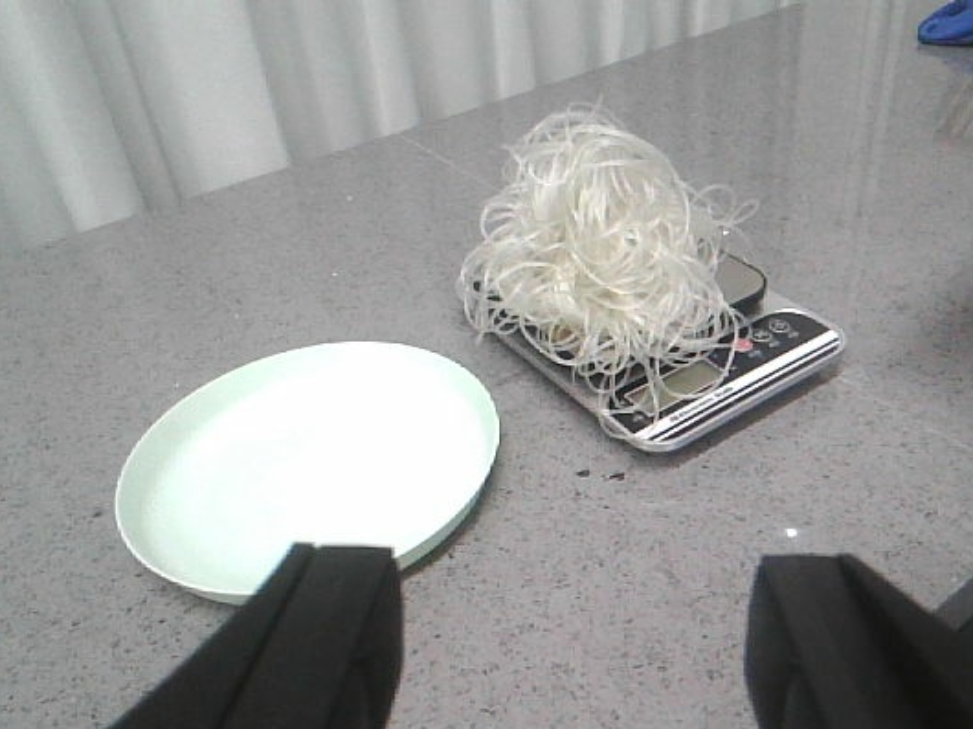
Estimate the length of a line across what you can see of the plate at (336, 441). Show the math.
Physical size ≈ 18.1 cm
Opposite edges: (116, 508), (498, 426)
Size in the image = √((498 − 116)² + (508 − 426)²) = 391 px
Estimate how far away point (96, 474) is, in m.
0.47
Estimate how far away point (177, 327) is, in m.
0.58
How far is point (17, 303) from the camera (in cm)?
61.9
